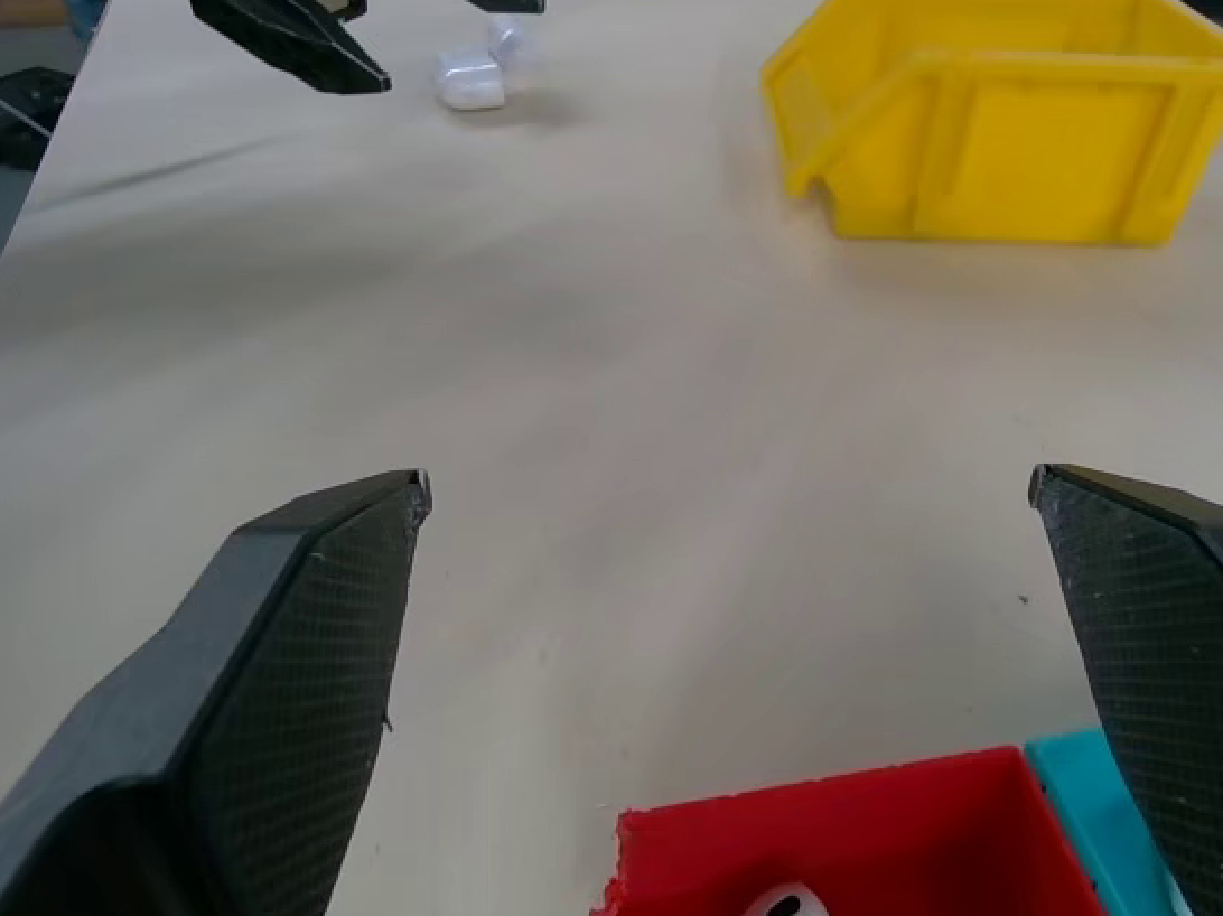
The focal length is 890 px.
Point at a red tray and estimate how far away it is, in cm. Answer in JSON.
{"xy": [885, 865], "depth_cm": 15.9}
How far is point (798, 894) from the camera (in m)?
0.144
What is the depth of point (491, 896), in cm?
15.5
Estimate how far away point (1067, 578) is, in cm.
9.7
